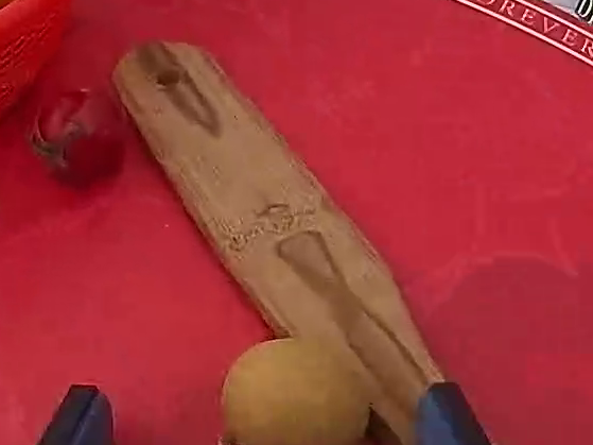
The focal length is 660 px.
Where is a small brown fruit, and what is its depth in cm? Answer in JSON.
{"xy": [294, 403], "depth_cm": 11.2}
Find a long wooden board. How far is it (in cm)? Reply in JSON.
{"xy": [288, 244], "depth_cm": 14.9}
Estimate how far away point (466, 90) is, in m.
0.208
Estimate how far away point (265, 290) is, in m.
0.142
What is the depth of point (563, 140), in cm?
19.9
